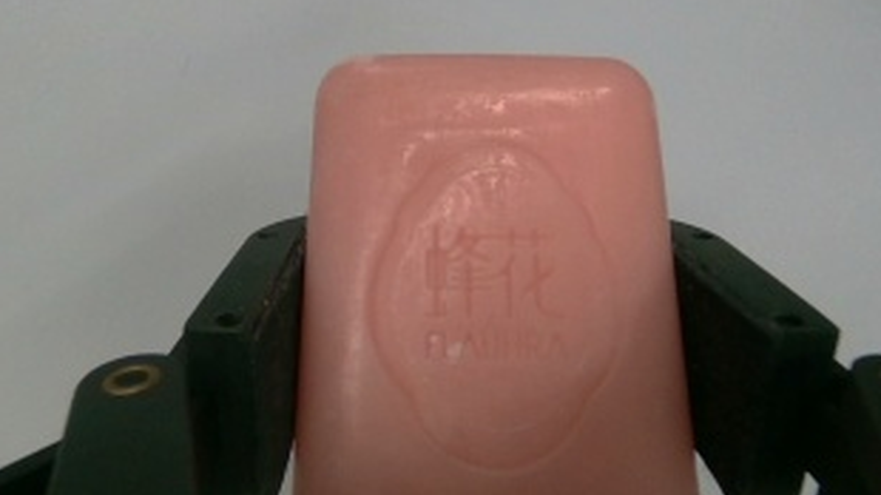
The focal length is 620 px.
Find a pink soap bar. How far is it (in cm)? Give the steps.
Position in the image: (493, 433)
Edge pixels: (305, 312), (674, 312)
Apparent size = 674 - 305 = 369 px
Actual size: about 4.8 cm
Depth = focal length * actual size / apparent size = 620 * 4.8 / 369 = 8.1 cm
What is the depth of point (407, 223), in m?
0.080
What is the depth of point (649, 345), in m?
0.078
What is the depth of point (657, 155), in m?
0.087
